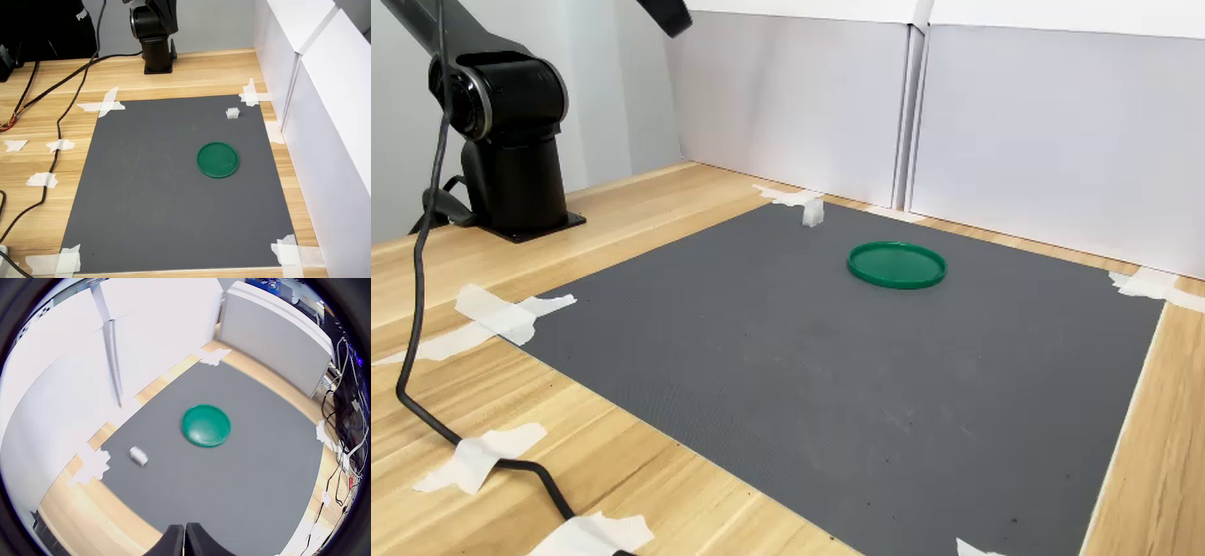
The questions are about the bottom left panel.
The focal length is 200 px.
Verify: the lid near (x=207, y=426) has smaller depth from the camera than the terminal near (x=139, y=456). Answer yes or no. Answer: No
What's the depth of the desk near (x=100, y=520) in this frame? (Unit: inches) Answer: Around 8.6 inches.
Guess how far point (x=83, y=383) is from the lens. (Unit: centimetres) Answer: Its depth is about 22.2 centimetres.
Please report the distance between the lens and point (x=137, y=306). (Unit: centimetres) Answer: The camera is 22.1 centimetres from point (x=137, y=306).
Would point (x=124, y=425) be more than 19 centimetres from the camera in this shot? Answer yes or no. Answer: Yes
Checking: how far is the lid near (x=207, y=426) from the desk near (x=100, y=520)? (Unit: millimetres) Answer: Close to 248 millimetres.
